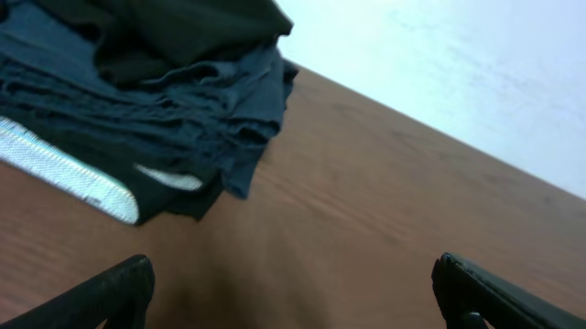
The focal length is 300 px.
**Question:** Distance between end-effector fingertips and the black garment at pixel (156, 36)? Round it.
**Answer:** 20 cm

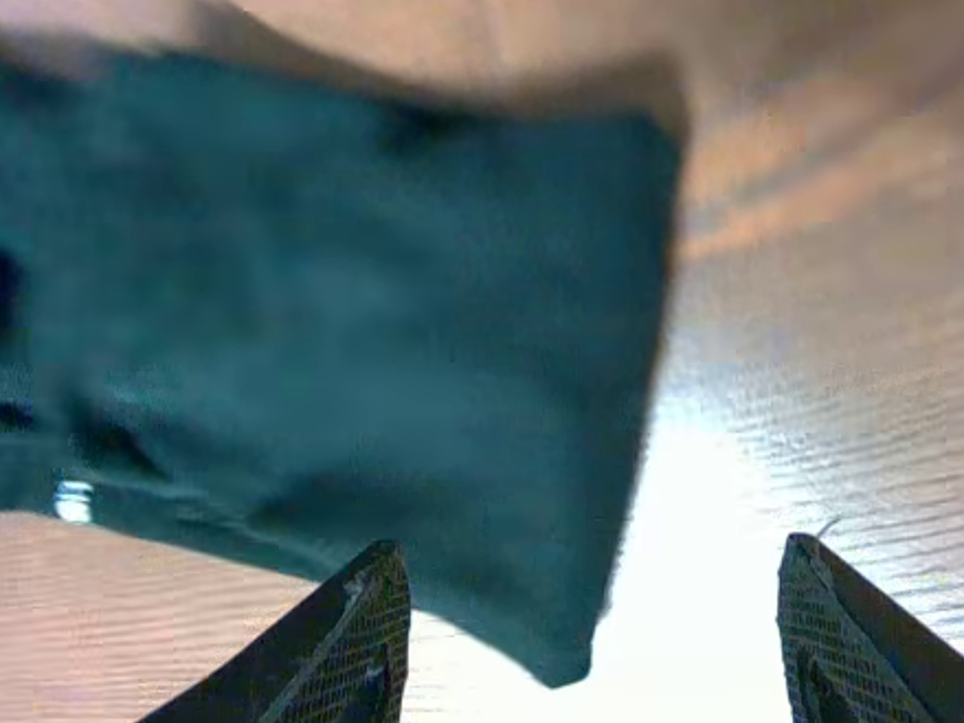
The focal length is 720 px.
**Question:** Distance between end-effector fingertips and the dark fabric at pixel (279, 295)? Round it.
**Answer:** 17 cm

